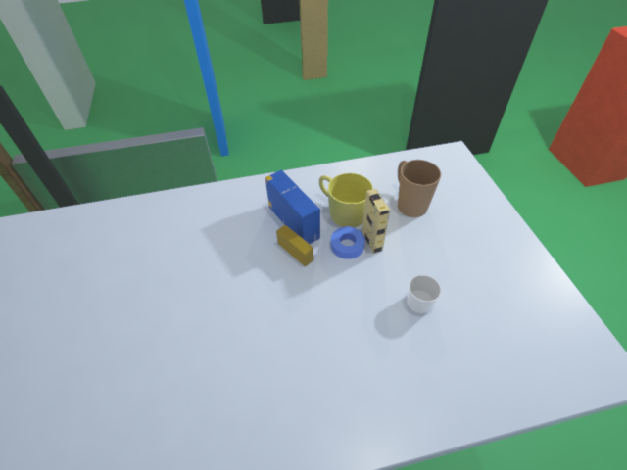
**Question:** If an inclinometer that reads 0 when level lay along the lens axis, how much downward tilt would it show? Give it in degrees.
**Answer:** 50

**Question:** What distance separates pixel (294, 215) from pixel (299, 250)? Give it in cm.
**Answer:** 6.7

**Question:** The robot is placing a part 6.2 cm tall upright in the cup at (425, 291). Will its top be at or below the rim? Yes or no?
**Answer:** No.

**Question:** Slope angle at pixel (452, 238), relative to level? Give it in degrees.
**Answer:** 0

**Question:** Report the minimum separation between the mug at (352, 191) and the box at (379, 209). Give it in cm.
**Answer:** 1.2

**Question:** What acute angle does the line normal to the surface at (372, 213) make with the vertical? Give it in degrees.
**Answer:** 90

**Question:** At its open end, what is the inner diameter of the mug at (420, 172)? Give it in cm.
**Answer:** 7.4

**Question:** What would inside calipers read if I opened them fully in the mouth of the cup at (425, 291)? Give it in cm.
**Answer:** 5.1

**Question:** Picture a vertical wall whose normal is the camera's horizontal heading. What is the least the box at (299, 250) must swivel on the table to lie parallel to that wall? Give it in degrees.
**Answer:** 46

